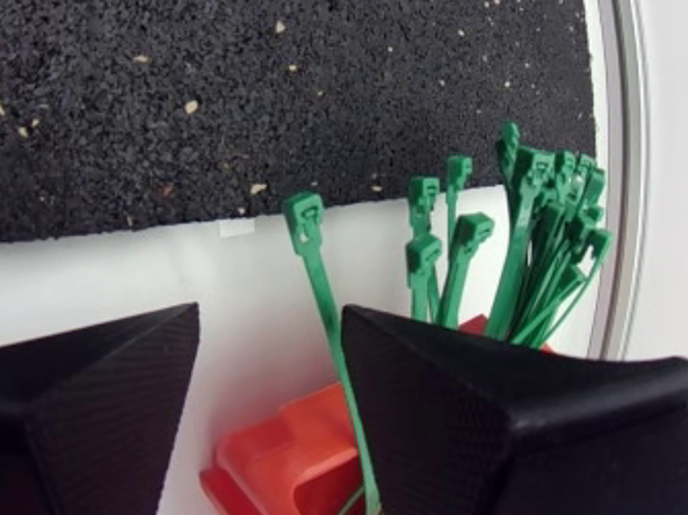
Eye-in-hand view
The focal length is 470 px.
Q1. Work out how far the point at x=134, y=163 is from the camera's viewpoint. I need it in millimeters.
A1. 135mm

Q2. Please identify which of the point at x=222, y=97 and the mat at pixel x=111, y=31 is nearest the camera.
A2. the mat at pixel x=111, y=31

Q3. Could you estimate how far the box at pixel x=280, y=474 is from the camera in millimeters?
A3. 128mm

